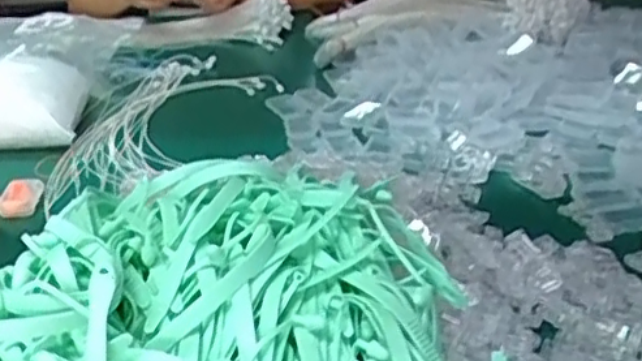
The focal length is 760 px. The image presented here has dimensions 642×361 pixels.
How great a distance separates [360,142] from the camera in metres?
0.882

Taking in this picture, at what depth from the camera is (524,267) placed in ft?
1.953

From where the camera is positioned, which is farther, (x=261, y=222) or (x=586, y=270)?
(x=586, y=270)

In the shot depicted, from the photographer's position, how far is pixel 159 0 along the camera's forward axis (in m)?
1.239

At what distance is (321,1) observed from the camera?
1.560 m

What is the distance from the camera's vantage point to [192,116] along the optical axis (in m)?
1.064

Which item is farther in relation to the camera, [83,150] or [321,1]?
[321,1]

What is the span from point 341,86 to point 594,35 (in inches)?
13.94

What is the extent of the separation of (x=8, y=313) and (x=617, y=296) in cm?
43.4

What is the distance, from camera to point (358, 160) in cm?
81.3

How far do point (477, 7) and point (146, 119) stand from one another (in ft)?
1.855

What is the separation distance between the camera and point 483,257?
60.7 centimetres

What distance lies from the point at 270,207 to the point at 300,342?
124mm

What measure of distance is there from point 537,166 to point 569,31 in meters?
0.368

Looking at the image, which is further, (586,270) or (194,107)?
(194,107)

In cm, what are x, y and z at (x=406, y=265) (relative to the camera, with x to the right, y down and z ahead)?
(5.9, 5.8, 52.3)

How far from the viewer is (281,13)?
1.288 meters

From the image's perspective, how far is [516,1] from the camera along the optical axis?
1166mm

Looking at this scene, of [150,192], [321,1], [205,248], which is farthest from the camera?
[321,1]

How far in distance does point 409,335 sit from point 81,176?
0.488m

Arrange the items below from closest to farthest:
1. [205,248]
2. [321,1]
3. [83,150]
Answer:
[205,248] → [83,150] → [321,1]

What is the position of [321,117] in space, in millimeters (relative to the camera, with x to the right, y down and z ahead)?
(0, -77, 944)

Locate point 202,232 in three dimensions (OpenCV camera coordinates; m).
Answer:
(-0.085, 0.037, 0.545)
